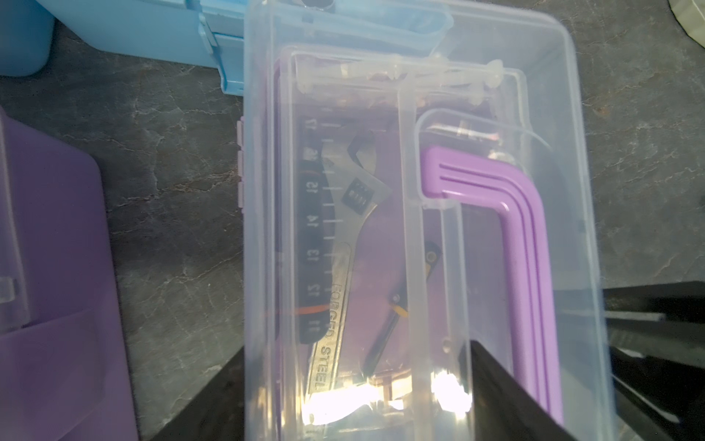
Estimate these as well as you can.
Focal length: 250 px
How far away does point x=602, y=37 sit from the point where this was shot? Roughly is fine. Don't use digits.
Eleven inches.
Is point x=509, y=420 nearer to the camera than point x=106, y=133, or the other way round?
Point x=509, y=420.
Give the depth of point x=152, y=334 relative to the camera. Roughly is fine. Don't use digits.
Seven inches.
